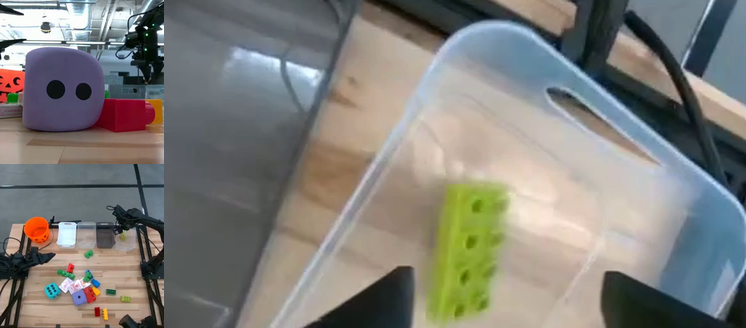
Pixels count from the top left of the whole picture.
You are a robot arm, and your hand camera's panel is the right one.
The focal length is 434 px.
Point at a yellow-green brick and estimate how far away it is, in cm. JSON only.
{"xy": [468, 254], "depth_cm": 20.1}
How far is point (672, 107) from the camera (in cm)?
22.1
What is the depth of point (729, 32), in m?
0.257
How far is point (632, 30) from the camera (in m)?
0.219
